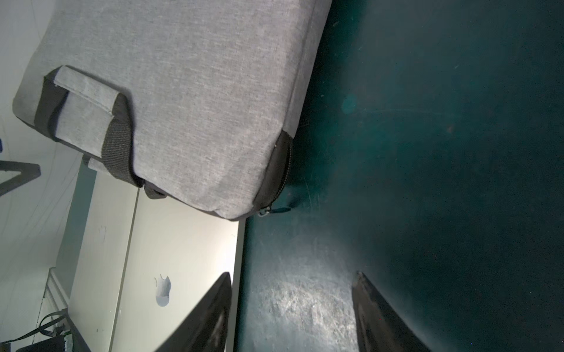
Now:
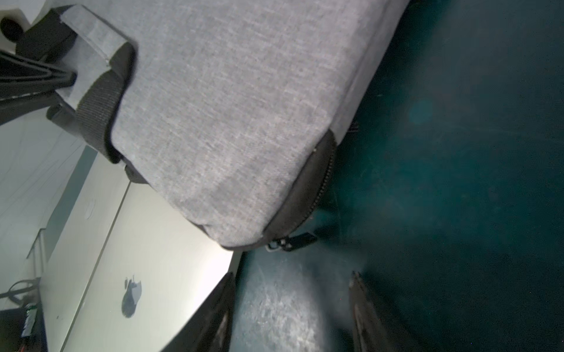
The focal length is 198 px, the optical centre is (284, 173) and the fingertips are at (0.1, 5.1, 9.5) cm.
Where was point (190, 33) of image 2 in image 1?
[174, 82]
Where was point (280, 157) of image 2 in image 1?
[254, 155]
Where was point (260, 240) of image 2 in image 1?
[252, 209]
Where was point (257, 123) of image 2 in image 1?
[236, 137]
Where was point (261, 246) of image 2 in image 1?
[254, 213]
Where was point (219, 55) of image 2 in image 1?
[200, 95]
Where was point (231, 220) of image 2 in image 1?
[231, 200]
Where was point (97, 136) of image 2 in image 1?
[123, 171]
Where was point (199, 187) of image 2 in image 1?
[207, 187]
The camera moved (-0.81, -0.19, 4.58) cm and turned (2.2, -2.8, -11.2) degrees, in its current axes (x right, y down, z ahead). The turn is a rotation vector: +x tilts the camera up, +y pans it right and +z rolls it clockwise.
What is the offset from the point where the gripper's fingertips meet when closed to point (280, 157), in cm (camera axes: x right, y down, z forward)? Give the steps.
Match in image 1: (254, 155)
Lens distortion: small, but non-square pixels can throw off triangulation
Estimated depth ~ 8.5 cm
Right of the camera = (x - centre x) * depth / focal length = (280 - 284) * 8.5 / 198 = -0.2 cm
Down from the camera = (y - centre y) * depth / focal length = (157 - 173) * 8.5 / 198 = -0.7 cm
From the fingertips = (right, down, depth) - fingertips = (-0.2, -0.7, 8.5) - (0.1, 5.1, 9.5) = (-0.3, -5.8, -1.0) cm
If I closed now, would that point be between the fingertips? no
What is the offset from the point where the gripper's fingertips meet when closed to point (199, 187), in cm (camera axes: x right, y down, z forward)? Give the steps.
Match in image 1: (207, 187)
Lens distortion: small
Without the rotation = (207, 187) rotated by (-2.2, 2.8, 11.2) degrees = (216, 180)
Disparity in x = 216 - 199 = 17 px
Pixels from centre = 216 - 284 = -68 px
Depth = (focal length * move right - pixels from centre * move ahead) / disparity = (198 * (-0.81) - (-68) * 4.58) / 17 = (-160.38 - (-311.44)) / 17 = 151.06 / 17 = 8.9 cm
Right of the camera = (x - centre x) * depth / focal length = (199 - 284) * 8.9 / 198 = -3.8 cm
Down from the camera = (y - centre y) * depth / focal length = (187 - 173) * 8.9 / 198 = 0.6 cm
From the fingertips = (right, down, depth) - fingertips = (-3.8, 0.6, 8.9) - (0.1, 5.1, 9.5) = (-3.9, -4.5, -0.6) cm
If I closed now, would that point be between the fingertips? no
